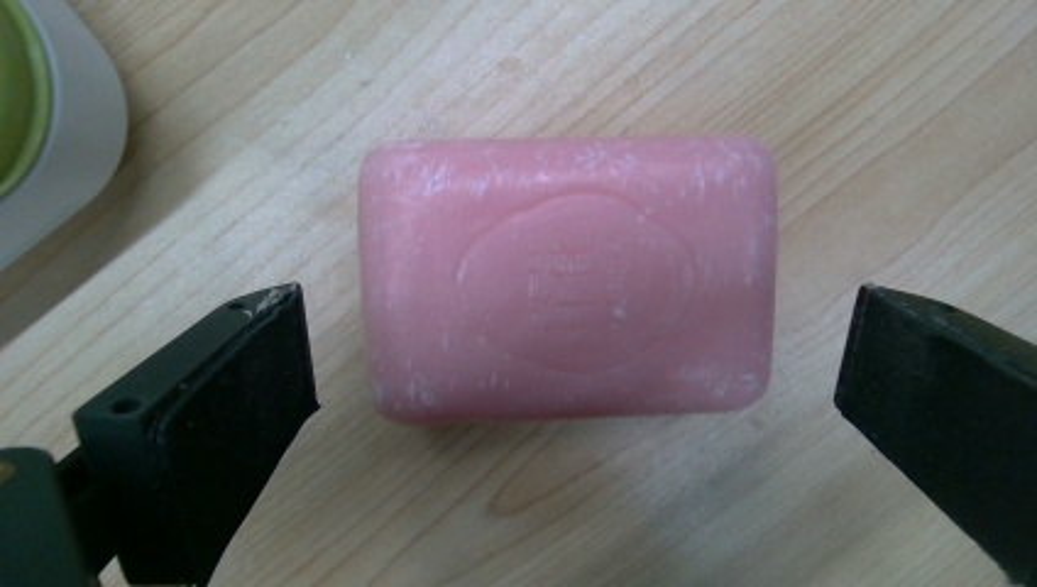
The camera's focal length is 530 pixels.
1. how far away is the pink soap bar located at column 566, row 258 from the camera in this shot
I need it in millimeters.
About 93 mm.
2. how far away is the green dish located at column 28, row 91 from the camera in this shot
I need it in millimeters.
About 84 mm.
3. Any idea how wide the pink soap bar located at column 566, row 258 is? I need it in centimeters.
Just about 5 cm.
